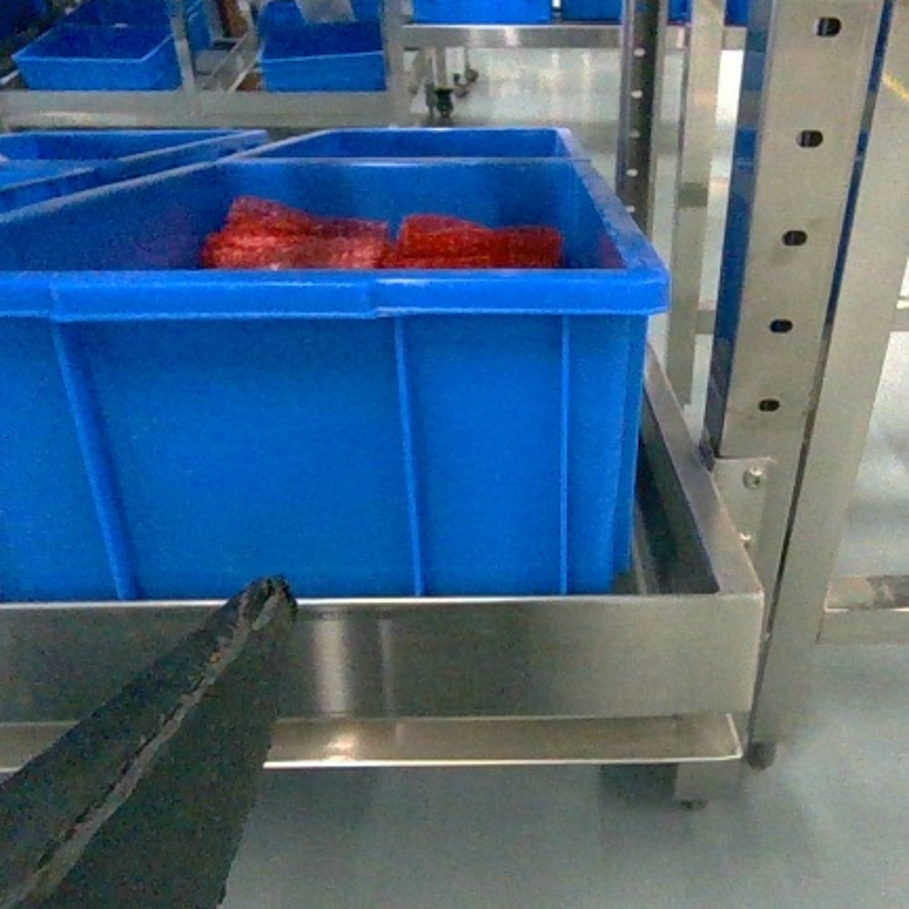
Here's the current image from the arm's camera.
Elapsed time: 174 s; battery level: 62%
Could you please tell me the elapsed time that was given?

174 s

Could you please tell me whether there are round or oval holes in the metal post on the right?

Yes, the post has a row of holes.

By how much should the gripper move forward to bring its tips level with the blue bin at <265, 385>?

22.6 cm ahead.

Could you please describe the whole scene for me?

A large blue plastic bin holding some red items sits on a metal shelf, with a dark, tapered object reaching in from the lower left. More blue bins and metal racks stand behind it, and the floor is a smooth pale grey.

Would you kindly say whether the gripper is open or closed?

It's unclear from this view.

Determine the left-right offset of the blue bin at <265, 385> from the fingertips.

Should be 12.9 cm left.

